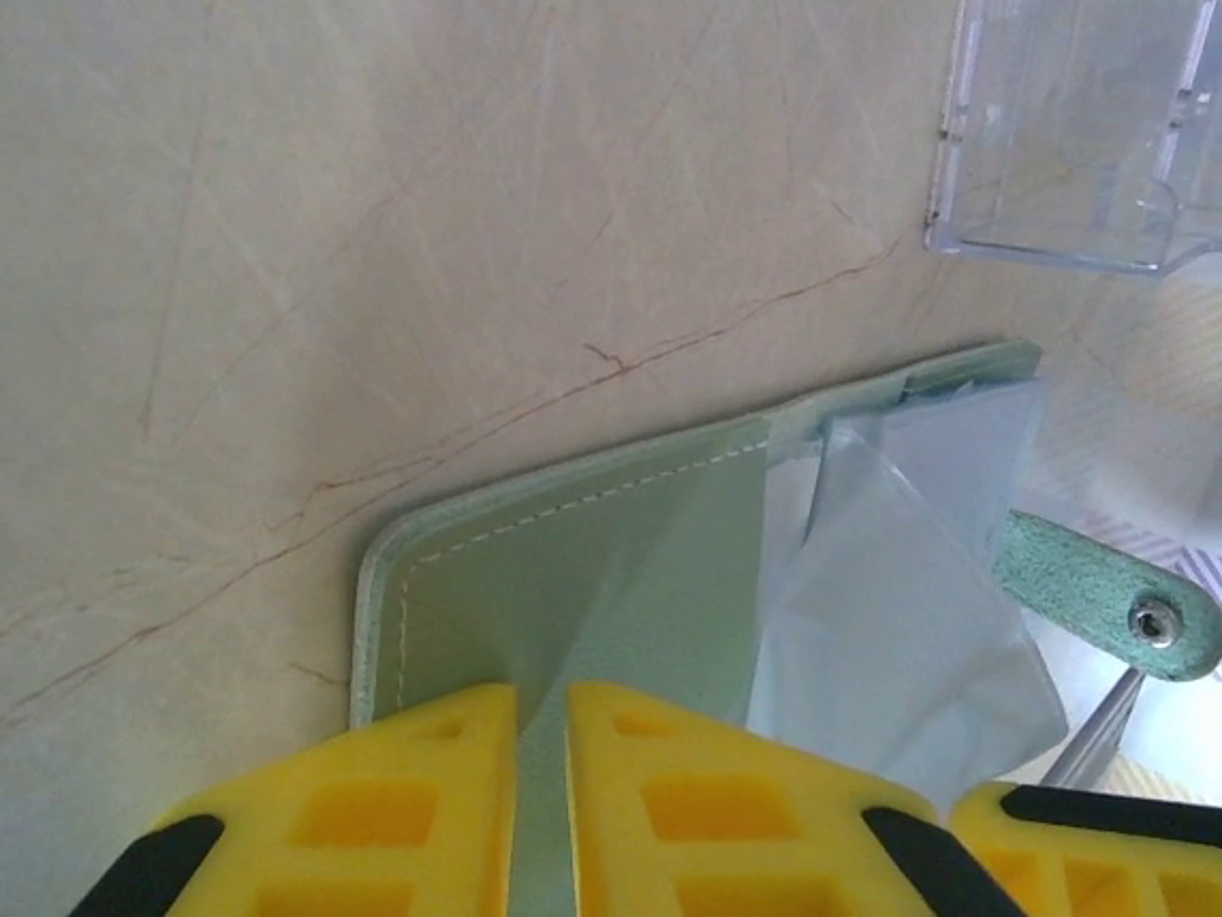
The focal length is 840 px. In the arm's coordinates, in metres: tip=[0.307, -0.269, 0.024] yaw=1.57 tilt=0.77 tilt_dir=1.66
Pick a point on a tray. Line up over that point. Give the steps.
Tray: at (1056, 105)
Going straight down, the gripper lands at: (527, 716)
Offset right in the picture ~ 0.111 m
Offset up in the picture ~ 0.060 m
Picture right, in the arm's axes = (cos(yaw), sin(yaw)) = (cos(1.57), sin(1.57)) = (0.001, 1.000)
Picture up, in the arm's axes = (-sin(yaw), cos(yaw)) = (-1.000, 0.001)
Move = offset right * picture right + offset up * picture up = 0.111 * (0.001, 1.000) + 0.060 * (-1.000, 0.001) = (-0.060, 0.111) m
New position = tip + move = (0.307, -0.269) + (-0.060, 0.111) = (0.247, -0.158) m
Distance to move = sqrt((-0.060)**2 + 0.111**2) = 0.126 m
Lined up before moving (within 0.02 m)? 0.126 >= 0.02, so no
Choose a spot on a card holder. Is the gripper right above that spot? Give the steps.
Card holder: at (586, 576)
Going straight down, the gripper lands at: (527, 716)
Offset right in the picture ~ 0.009 m
Offset up in the picture ~ 0.014 m
Picture right, in the arm's axes = (cos(yaw), sin(yaw)) = (cos(1.57), sin(1.57)) = (0.001, 1.000)
Picture up, in the arm's axes = (-sin(yaw), cos(yaw)) = (-1.000, 0.001)
Move = offset right * picture right + offset up * picture up = 0.009 * (0.001, 1.000) + 0.014 * (-1.000, 0.001) = (-0.014, 0.009) m
New position = tip + move = (0.307, -0.269) + (-0.014, 0.009) = (0.293, -0.260) m
Distance to move = sqrt((-0.014)**2 + 0.009**2) = 0.017 m
Lined up (within 0.02 m)? 0.017 < 0.02, so yes
